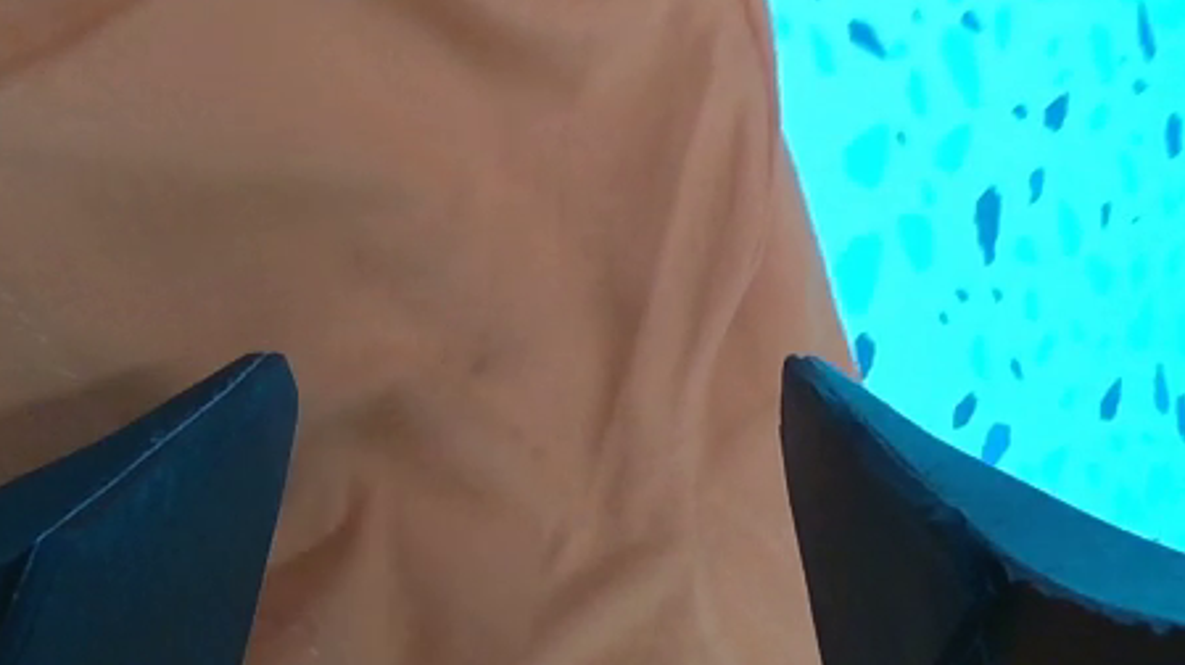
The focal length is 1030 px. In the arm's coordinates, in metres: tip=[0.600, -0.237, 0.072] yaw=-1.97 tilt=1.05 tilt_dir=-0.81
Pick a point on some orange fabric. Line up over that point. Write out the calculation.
Orange fabric: at (410, 120)
Going straight down, the gripper lands at: (391, 352)
Error right in the picture ≈ 0.002 m
Error up in the picture ≈ 0.042 m
Picture right, in the arm's axes = (cos(yaw), sin(yaw)) = (cos(-1.97), sin(-1.97)) = (-0.389, -0.921)
Picture up, in the arm's axes = (-sin(yaw), cos(yaw)) = (0.921, -0.389)
Move = error right × picture right + error up × picture up = 0.002 × (-0.389, -0.921) + 0.042 × (0.921, -0.389) = (0.038, -0.018) m
New position = tip + move = (0.600, -0.237) + (0.038, -0.018) = (0.638, -0.255) m
Distance to move = √(0.038² + (-0.018)²) = 0.042 m
Already lined up (within 0.02 m)? 0.042 ≥ 0.02, so no
